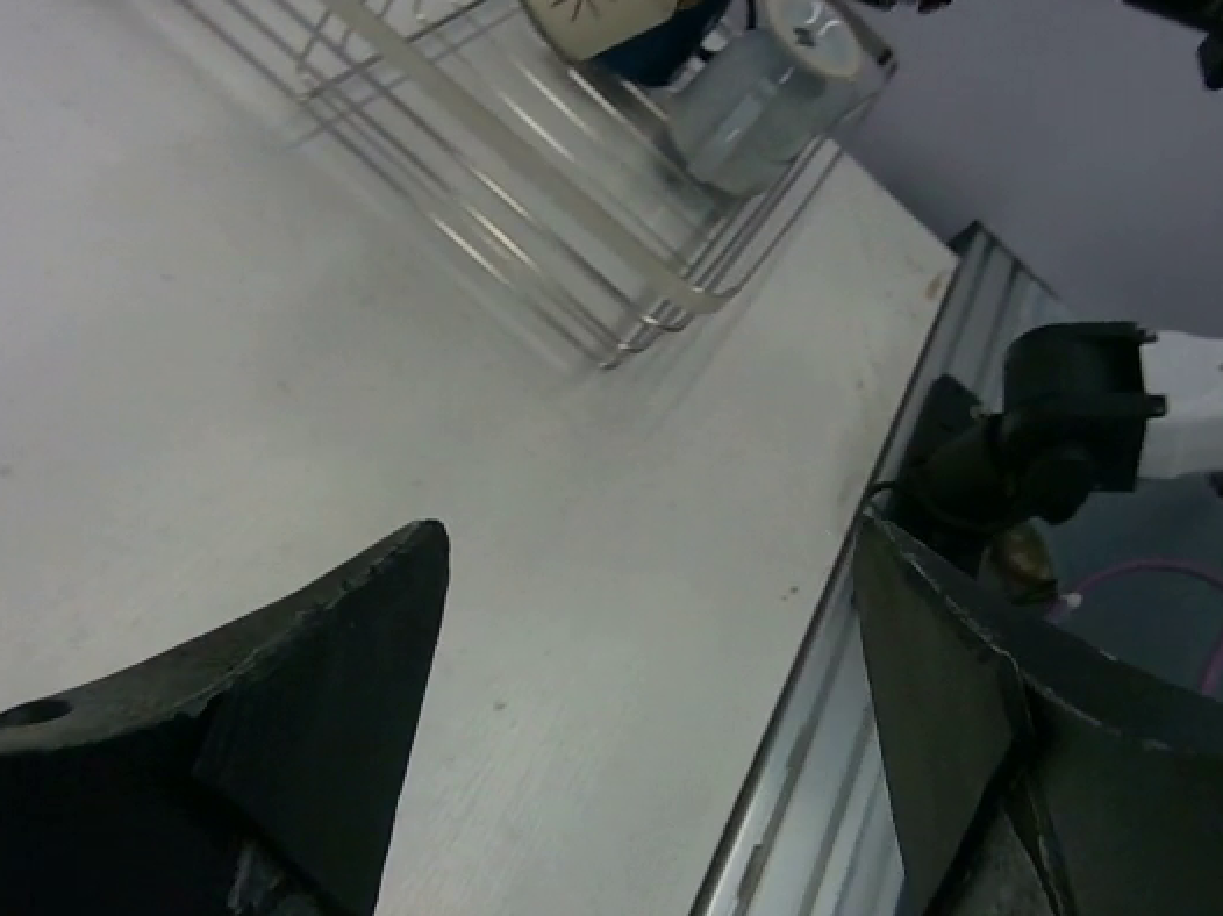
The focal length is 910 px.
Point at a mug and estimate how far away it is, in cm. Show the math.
Pixel: (782, 84)
Opposite edges: (697, 178), (840, 16)
Apparent size = sqrt((840 - 697)^2 + (178 - 16)^2) = 216 px
Actual size: about 12.5 cm
Distance from the camera = focal length * actual size / apparent size = 910 * 12.5 / 216 = 52.7 cm
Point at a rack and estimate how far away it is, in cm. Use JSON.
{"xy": [601, 226], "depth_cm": 38.8}
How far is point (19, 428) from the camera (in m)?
0.323
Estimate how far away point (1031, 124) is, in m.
0.687
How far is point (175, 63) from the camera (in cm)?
42.3
